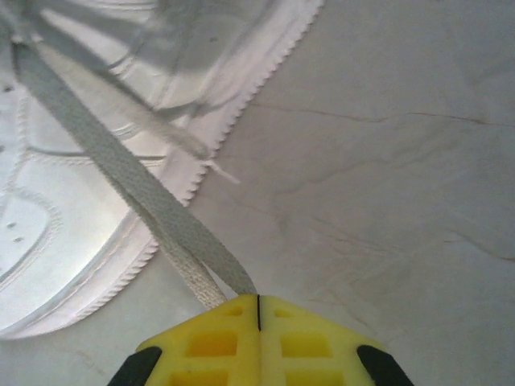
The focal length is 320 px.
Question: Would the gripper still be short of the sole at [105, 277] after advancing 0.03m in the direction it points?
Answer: Yes.

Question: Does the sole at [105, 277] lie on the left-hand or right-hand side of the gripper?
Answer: Left.

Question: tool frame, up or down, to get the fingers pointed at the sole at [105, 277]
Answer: Down.

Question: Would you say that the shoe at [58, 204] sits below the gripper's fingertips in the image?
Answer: No.

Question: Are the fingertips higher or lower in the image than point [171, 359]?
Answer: Higher.

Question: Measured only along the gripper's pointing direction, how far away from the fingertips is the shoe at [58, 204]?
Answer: Roughly 4.6cm.

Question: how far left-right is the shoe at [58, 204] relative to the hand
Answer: Left by 8.2cm.

